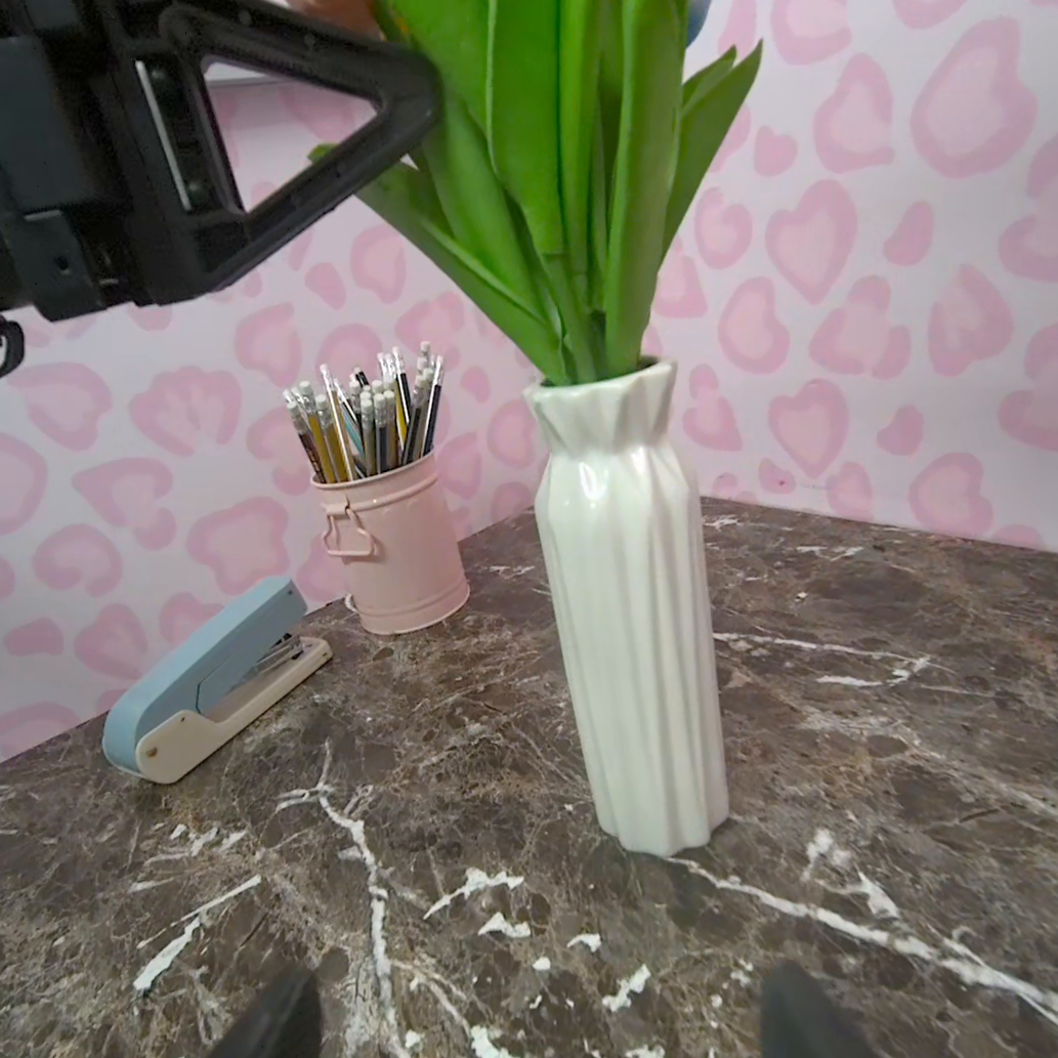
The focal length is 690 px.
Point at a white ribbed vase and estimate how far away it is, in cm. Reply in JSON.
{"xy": [618, 507], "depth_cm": 23.0}
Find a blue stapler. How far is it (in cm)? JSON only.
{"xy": [243, 661], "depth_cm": 45.0}
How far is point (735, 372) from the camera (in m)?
0.61
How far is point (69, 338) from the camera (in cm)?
51.9
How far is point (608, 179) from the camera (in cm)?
18.9
